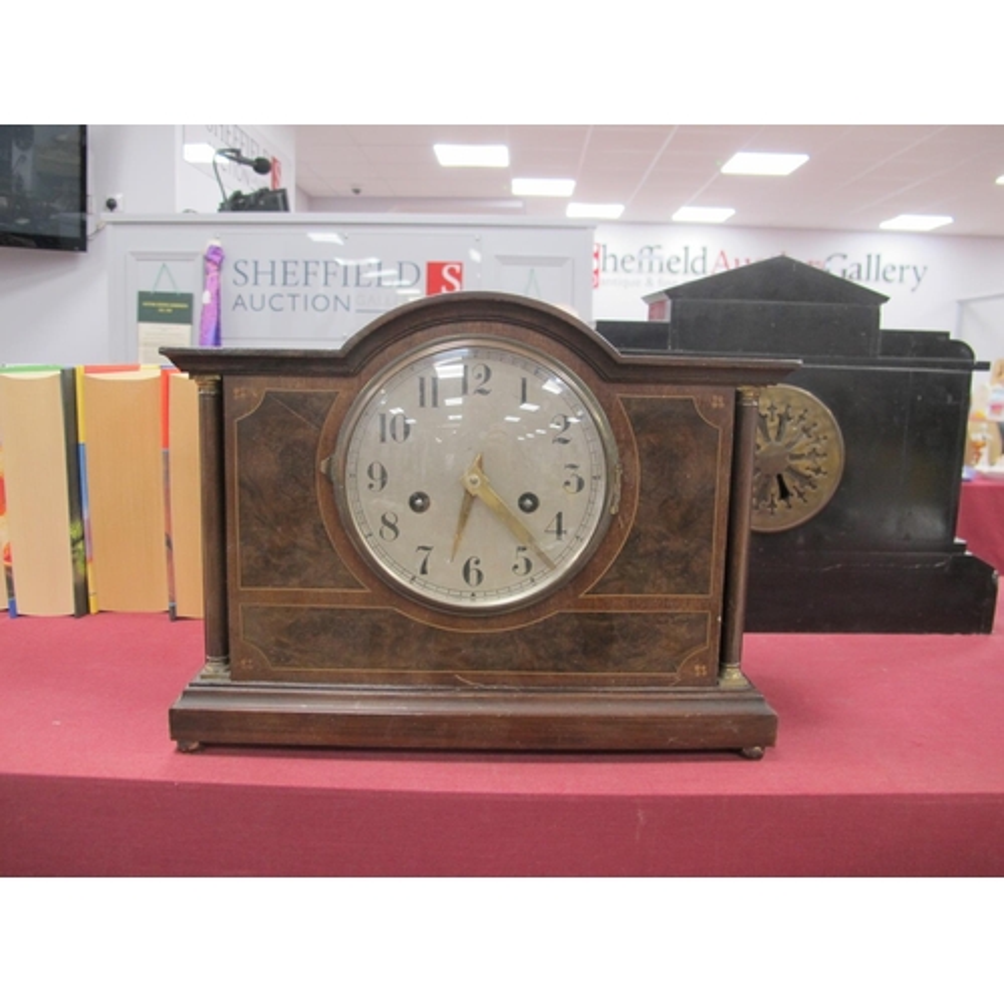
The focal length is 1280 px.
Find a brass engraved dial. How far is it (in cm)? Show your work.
Location: (794, 458)
Endpoints: (786, 529), (800, 388)
Span in the image = √((800 − 786)² + (529 − 388)²) = 142 px
Real span ≈ 11.1 cm
Depth = focal length × real span / span in the image = 1280 × 11.1 / 142 = 100.1 cm
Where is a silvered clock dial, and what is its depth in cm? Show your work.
Location: (476, 474)
Endpoints: (332, 476), (617, 472)
Span in the image = √((617 − 332)² + (476 − 472)²) = 285 px
Real span ≈ 17.7 cm
Depth = focal length × real span / span in the image = 1280 × 17.7 / 285 = 79.5 cm
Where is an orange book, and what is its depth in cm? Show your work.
Location: (183, 496)
Endpoints: (175, 370), (185, 615)
Span in the image = √((185 − 175)² + (615 − 370)²) = 245 px
Real span ≈ 18.7 cm
Depth = focal length × real span / span in the image = 1280 × 18.7 / 245 = 97.7 cm
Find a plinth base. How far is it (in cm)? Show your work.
Location: (472, 715)
Endpoints: (171, 715), (774, 721)
Span in the image = √((774 − 171)² + (721 − 715)²) = 603 px
Real span ≈ 37.0 cm
Depth = focal length × real span / span in the image = 1280 × 37.0 / 603 = 78.5 cm
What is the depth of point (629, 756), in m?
0.79
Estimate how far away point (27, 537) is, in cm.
98.0
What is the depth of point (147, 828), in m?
0.74
